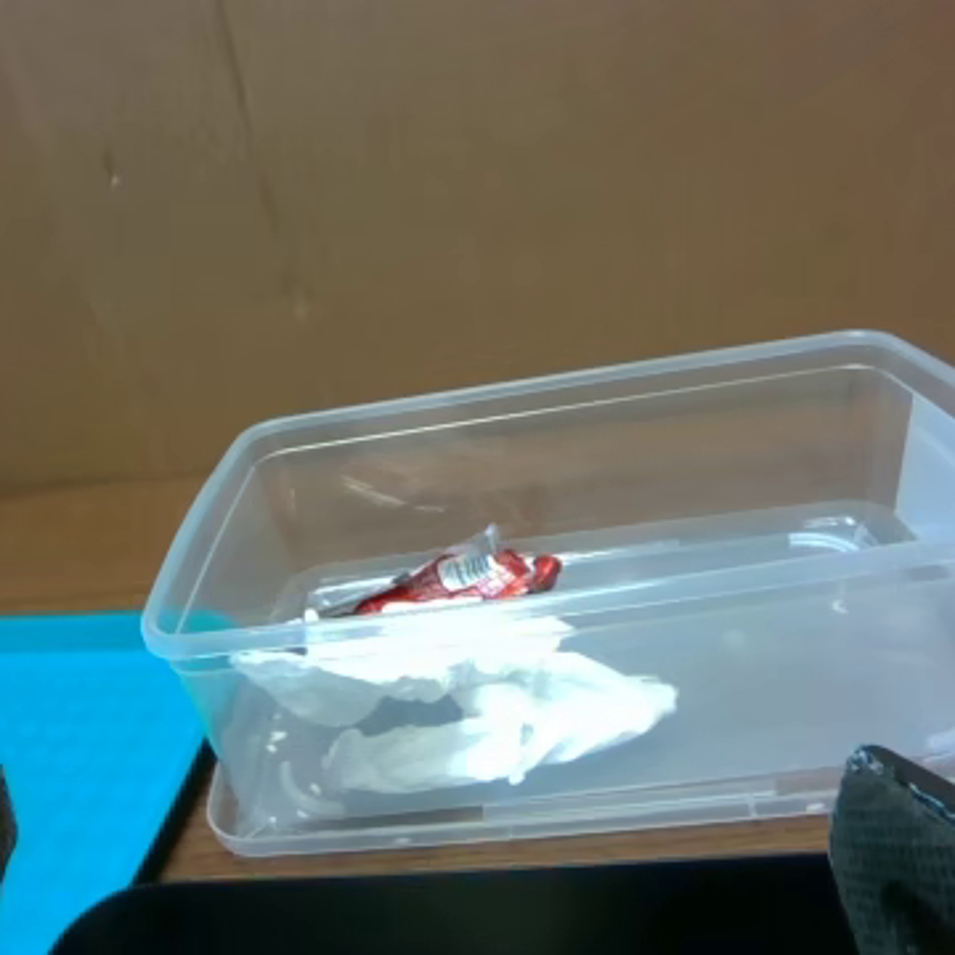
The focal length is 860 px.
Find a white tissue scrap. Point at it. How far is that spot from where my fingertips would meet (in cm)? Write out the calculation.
Where the fingertips would meet: pixel (415, 790), depth ~ 9.5 cm
White tissue scrap: pixel (569, 706), depth ~ 29.7 cm
Ahead = object depth - fingertip depth = 29.7 - 9.5 = 20.2 cm
Right of the fingertips ~ 5.3 cm
Down from the fingertips ~ 4.5 cm
Straight-line distance = sqrt(ahead**2 + right**2 + down**2) = sqrt(20.2**2 + 5.3**2 + 4.5**2) = 21.4 cm
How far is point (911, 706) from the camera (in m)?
0.282
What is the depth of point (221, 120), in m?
0.548
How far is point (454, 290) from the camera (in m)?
0.584
